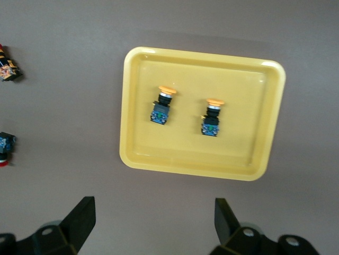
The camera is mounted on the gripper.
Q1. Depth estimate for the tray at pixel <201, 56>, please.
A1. 418 mm

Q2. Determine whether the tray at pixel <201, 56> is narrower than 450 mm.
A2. yes

